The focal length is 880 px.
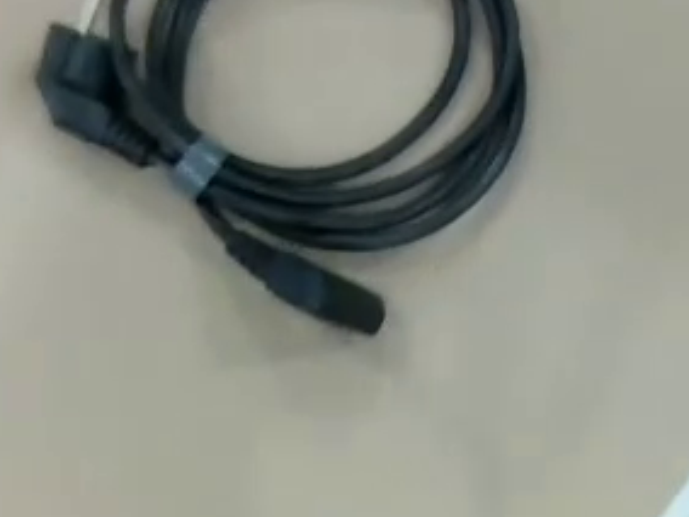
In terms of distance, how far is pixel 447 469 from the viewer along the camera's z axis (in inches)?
12.37

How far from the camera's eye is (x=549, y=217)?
0.335m

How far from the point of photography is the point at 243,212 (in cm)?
32.1

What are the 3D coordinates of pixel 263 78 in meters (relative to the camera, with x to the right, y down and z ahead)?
(-0.032, -0.071, 0.342)

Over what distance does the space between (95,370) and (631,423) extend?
0.671 ft

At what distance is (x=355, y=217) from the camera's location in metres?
0.321

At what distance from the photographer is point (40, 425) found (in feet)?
1.022

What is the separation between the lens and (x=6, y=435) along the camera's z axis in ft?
1.018

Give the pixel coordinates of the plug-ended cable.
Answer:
(306,76)

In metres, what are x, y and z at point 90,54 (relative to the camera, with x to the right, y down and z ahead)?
(-0.093, -0.077, 0.311)

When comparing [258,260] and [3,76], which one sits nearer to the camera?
[258,260]

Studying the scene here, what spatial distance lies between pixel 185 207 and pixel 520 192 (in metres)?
0.129

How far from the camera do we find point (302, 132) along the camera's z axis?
338 mm

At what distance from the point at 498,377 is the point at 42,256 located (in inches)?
7.07

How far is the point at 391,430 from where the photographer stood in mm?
316

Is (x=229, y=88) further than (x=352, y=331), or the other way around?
(x=229, y=88)

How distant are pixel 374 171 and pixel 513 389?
9.8cm

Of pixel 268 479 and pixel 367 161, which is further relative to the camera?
pixel 367 161
